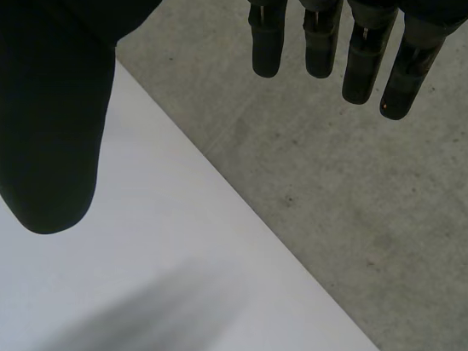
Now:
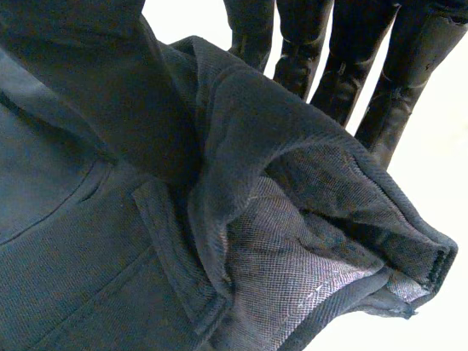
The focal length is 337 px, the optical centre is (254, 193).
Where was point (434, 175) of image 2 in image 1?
[302, 75]
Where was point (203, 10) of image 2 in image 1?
out of view
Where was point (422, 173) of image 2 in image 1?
[292, 74]
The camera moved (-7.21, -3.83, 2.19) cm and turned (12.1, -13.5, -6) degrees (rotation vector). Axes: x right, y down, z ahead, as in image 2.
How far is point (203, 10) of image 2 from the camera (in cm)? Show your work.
Same point in image 1: out of view, so can't triangulate
Estimated depth ≈ 82.1 cm
